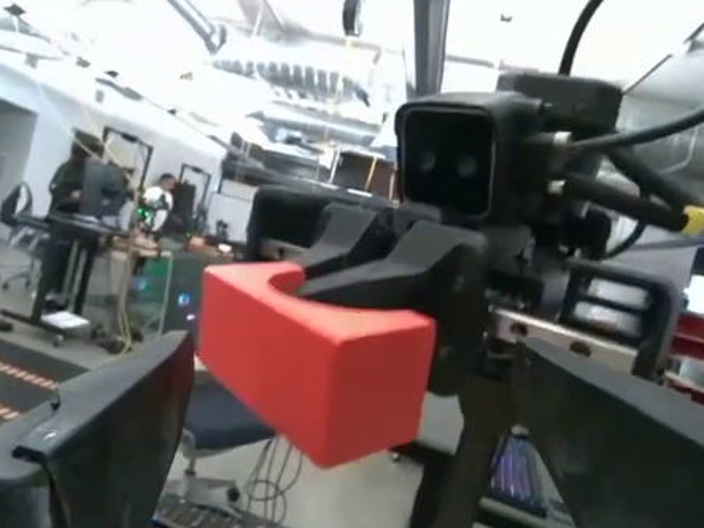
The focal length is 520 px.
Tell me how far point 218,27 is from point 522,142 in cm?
460.1

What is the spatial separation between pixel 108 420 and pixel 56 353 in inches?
153.53

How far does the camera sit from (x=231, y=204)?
4913mm

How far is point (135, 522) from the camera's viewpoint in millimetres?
76

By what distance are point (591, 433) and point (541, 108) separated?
15.6 cm

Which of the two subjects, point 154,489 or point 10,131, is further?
point 10,131

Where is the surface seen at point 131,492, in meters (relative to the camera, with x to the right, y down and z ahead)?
(-0.033, 0.034, 0.074)

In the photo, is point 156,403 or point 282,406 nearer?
point 156,403

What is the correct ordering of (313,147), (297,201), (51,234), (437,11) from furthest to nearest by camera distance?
(313,147), (51,234), (437,11), (297,201)

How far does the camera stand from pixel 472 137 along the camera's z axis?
0.203 m

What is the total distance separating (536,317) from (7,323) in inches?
170.17

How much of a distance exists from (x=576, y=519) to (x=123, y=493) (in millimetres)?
74

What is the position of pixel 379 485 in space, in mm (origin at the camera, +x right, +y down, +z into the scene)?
(148, 1256, 2906)

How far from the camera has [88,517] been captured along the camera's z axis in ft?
0.201

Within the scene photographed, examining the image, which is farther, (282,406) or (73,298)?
(73,298)

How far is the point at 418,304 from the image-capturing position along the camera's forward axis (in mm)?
178

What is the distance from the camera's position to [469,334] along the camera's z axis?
0.179 m

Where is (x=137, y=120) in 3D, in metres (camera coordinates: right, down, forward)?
(-2.063, -1.380, 4.804)

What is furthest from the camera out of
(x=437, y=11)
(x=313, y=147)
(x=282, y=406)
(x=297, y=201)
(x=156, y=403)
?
(x=313, y=147)

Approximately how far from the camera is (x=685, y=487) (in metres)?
0.069

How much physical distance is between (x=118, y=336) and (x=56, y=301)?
553mm

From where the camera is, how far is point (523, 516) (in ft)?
3.308

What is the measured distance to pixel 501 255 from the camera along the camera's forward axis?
0.198 meters
